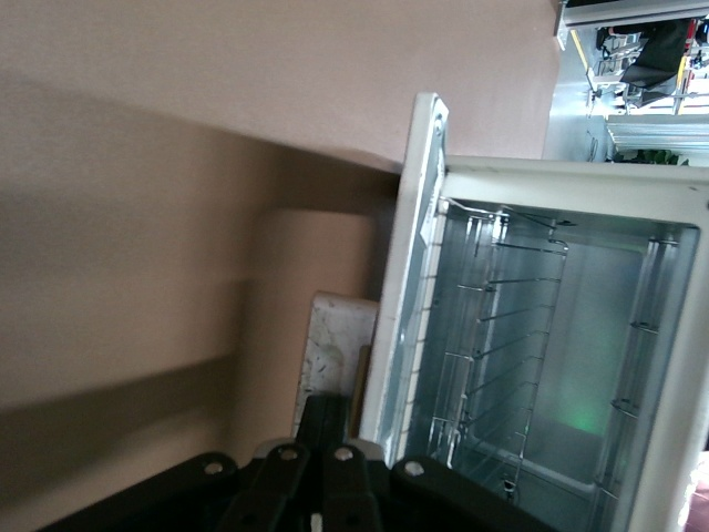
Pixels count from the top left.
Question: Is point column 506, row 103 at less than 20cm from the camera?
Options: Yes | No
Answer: No

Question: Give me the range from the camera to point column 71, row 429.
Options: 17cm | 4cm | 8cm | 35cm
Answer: 17cm

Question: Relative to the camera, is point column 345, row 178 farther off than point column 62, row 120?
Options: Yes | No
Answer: Yes

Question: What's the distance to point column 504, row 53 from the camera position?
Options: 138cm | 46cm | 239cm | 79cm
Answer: 46cm

